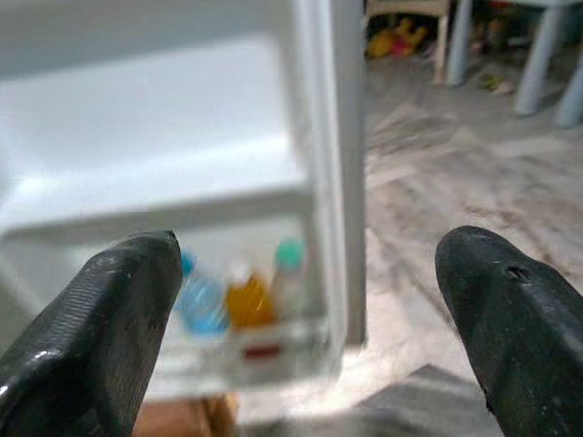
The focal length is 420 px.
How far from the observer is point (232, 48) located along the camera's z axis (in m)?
0.350

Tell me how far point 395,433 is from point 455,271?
2.926 feet

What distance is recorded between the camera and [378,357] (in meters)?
0.970

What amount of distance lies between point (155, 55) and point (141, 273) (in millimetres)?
326

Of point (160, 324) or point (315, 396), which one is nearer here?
point (160, 324)

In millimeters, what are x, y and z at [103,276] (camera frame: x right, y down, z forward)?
(-32, 10, 70)

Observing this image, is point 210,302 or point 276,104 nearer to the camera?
point 276,104

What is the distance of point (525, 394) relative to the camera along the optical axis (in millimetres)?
69

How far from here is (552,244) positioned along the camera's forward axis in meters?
1.182

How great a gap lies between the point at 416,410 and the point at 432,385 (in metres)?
0.068

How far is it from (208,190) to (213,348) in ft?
0.820

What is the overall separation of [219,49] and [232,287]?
0.274 metres

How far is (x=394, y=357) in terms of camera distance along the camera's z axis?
96.6 cm

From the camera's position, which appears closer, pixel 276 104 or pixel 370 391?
pixel 276 104

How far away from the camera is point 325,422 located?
2.882 ft

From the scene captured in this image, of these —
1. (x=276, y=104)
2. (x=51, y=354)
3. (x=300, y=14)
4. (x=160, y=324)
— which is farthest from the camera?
(x=276, y=104)

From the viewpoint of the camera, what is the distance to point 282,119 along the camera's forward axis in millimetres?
385

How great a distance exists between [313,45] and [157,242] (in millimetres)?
249

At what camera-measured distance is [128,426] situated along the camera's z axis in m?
0.075

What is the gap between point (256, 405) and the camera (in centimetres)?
91.2

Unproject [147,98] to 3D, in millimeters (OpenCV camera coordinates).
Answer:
(-130, -108, 375)

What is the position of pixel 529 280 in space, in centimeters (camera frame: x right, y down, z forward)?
(4.1, 1.1, 7.3)

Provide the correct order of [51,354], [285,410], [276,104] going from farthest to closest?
[285,410] > [276,104] > [51,354]
